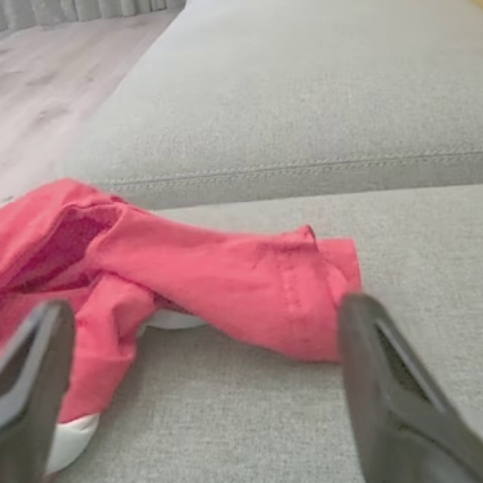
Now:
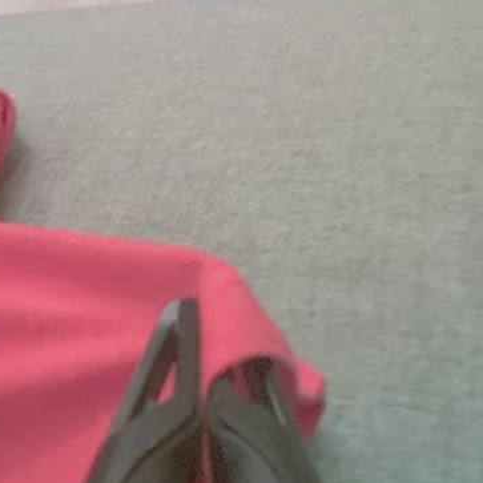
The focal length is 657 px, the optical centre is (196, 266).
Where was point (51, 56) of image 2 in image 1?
out of view
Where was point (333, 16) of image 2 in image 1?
hidden
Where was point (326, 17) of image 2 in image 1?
hidden
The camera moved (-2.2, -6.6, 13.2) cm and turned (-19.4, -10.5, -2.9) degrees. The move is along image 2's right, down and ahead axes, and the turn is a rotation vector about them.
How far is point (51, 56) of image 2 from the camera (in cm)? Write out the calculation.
Same point in image 1: out of view, so can't triangulate
Estimated depth: about 29.8 cm
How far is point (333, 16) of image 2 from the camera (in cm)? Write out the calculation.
Same point in image 1: hidden, so can't triangulate
Estimated depth: about 26.8 cm
